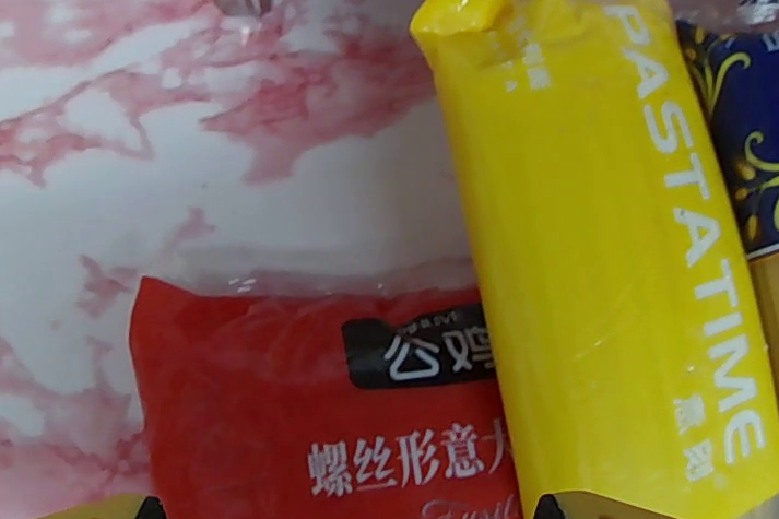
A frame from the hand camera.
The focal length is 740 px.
Query: If a pan meant to centre the yellow pack went the right way but far too far, which edge of the view would the yellow pack drift toward, right or left?
Result: left
Query: Turning the photo upside down by spinning it 180 degrees, on which side would the yellow pack appear, right or left?
Result: left
